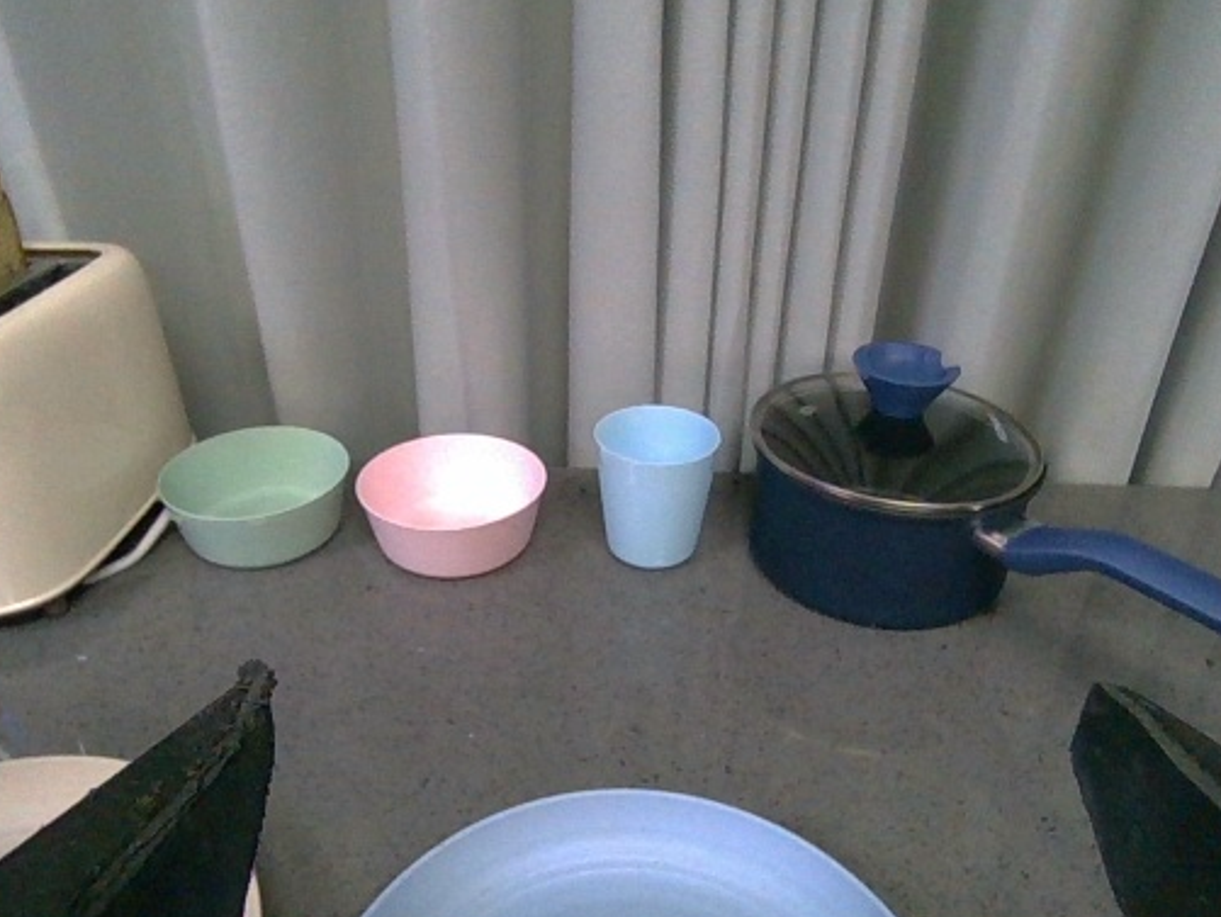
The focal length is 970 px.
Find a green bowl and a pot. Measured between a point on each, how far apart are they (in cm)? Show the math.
Green bowl: at (254, 494), depth ≈ 65.3 cm
Pot: at (896, 480), depth ≈ 52.1 cm
Offset across the image ≈ 39.1 cm
Depth offset = 65.3 − 52.1 = 13.2 cm
Distance = √(offset across the image² + depth offset²) = √(39.1² + 13.2²) = 41.3 cm
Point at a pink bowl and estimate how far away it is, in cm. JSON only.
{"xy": [448, 499], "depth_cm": 64.3}
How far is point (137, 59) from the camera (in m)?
0.600
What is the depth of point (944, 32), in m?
0.569
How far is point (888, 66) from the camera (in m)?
0.553
